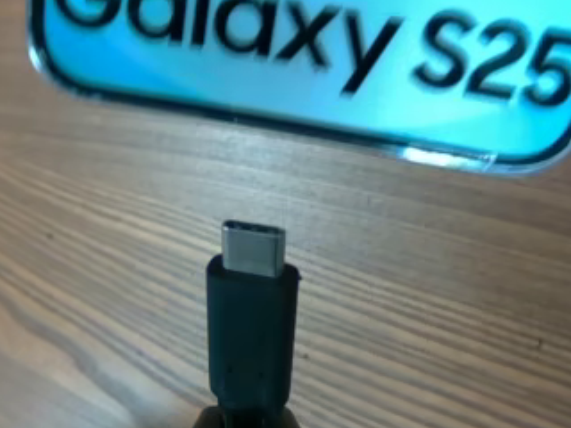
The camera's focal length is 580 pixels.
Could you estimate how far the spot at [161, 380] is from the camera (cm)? 37.9 cm
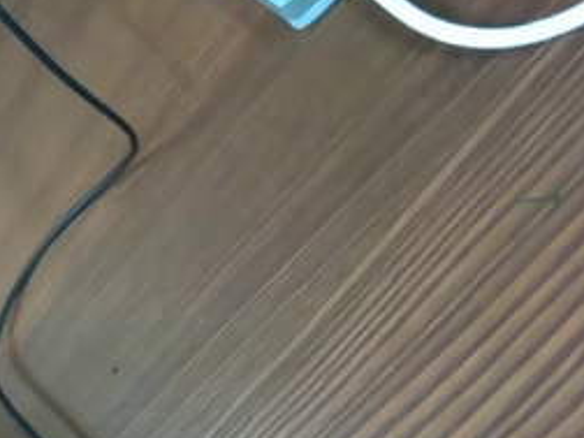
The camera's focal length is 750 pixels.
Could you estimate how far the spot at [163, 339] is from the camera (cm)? 36.2 cm
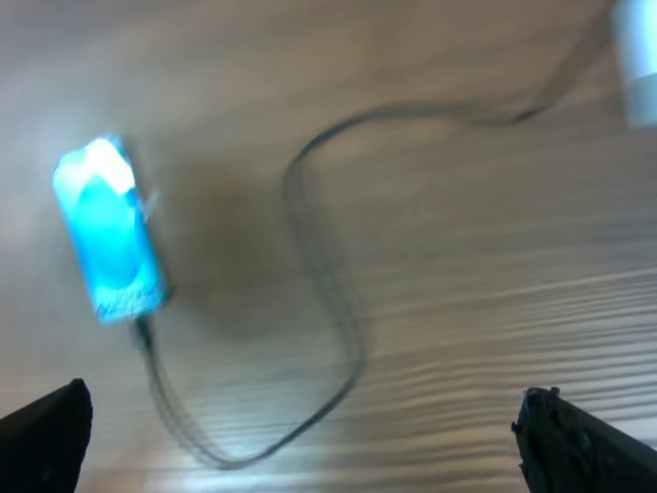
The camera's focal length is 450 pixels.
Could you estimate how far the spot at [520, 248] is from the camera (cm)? 32.4 cm
